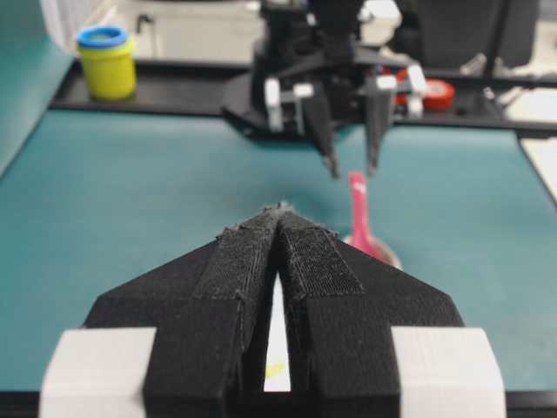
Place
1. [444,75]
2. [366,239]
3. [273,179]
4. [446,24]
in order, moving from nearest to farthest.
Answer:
[366,239], [273,179], [444,75], [446,24]

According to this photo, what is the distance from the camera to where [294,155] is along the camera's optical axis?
0.681 meters

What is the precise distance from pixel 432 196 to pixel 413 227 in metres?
0.064

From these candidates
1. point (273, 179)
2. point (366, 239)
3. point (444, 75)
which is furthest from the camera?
point (444, 75)

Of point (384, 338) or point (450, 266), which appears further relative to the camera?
point (450, 266)

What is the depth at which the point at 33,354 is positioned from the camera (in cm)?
43.0

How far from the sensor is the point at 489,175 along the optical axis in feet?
2.150

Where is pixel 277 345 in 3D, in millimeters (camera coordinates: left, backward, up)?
(-7, -420, -106)

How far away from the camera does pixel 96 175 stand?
625mm

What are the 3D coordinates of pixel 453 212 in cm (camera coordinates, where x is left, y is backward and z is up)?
(-20.0, -59.6, -0.7)

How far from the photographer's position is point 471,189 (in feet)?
2.072

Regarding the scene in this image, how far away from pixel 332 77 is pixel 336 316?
0.471m

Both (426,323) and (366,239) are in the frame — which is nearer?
(426,323)

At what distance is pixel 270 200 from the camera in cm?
60.0

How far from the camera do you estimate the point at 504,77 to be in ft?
2.868

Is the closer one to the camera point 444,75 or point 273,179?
point 273,179

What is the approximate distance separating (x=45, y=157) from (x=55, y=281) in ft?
0.689

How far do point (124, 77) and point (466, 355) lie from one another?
2.511 feet

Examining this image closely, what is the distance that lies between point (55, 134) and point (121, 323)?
2.212ft

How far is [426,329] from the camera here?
6.5cm

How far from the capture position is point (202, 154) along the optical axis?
2.211 feet

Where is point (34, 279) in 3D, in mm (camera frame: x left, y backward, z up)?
(211, -497, -66)

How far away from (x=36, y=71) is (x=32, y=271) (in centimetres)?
34.8
